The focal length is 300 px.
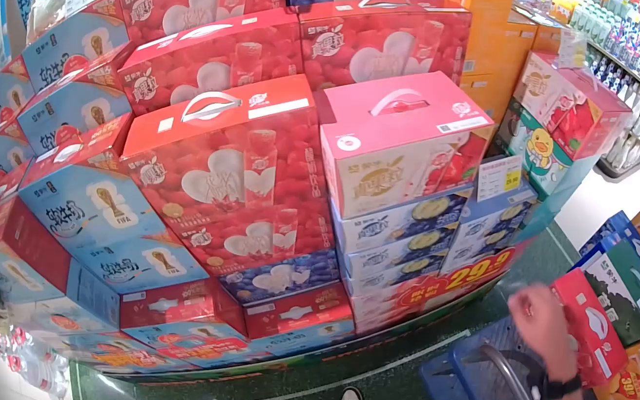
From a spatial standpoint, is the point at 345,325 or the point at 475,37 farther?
the point at 345,325

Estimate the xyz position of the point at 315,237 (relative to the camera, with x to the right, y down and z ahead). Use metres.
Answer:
(-0.012, 0.087, 0.693)

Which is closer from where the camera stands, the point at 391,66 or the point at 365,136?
the point at 365,136

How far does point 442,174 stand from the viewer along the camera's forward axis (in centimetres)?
47.2

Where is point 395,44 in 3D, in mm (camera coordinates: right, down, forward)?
(126, -278, 473)

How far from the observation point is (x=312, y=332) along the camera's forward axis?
867 millimetres

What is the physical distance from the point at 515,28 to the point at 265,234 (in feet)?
2.41

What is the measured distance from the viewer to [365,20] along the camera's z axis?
1.406 feet

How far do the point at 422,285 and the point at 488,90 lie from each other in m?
0.59

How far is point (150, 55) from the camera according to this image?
41.0 centimetres

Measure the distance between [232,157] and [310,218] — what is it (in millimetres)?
238

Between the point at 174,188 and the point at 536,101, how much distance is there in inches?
31.85

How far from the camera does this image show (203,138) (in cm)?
41.8

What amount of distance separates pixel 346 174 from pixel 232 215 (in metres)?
0.26

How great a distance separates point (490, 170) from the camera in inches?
24.31

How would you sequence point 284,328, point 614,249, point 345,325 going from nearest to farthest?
1. point 614,249
2. point 284,328
3. point 345,325

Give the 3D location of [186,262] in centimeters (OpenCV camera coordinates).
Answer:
(-31.5, 14.6, 64.3)

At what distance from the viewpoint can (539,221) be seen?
743mm

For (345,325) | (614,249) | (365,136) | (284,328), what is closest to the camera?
(365,136)

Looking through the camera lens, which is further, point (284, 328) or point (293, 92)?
point (284, 328)

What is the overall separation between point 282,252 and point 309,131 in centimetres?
35.3

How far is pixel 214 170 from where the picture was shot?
0.47m

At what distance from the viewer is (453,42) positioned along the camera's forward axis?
47.8 cm
